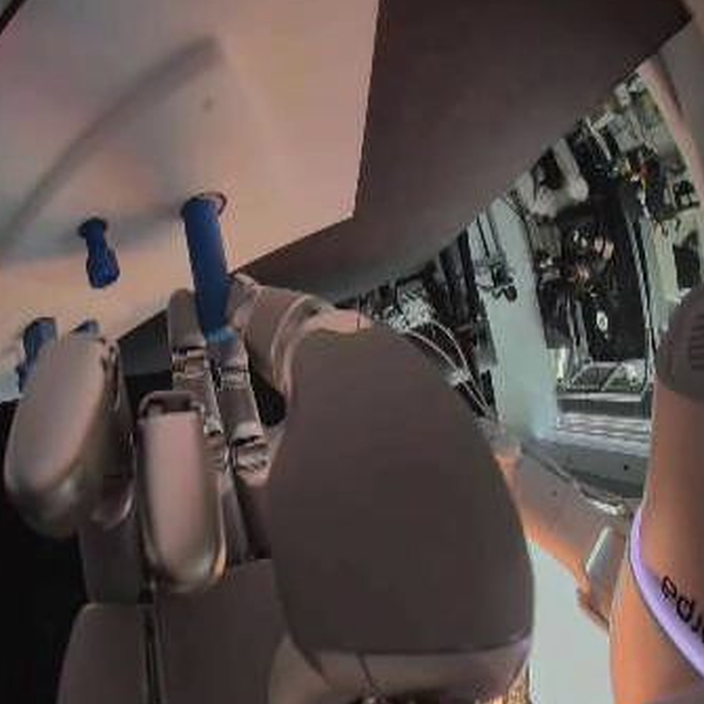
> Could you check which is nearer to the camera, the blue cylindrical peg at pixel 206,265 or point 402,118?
the blue cylindrical peg at pixel 206,265
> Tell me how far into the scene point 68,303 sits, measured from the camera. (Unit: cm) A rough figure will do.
11 cm
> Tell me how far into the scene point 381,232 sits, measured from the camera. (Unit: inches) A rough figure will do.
12 in
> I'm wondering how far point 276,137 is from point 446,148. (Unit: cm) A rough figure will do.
13 cm
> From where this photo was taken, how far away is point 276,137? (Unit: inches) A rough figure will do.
4 in
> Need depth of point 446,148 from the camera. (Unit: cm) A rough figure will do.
18 cm
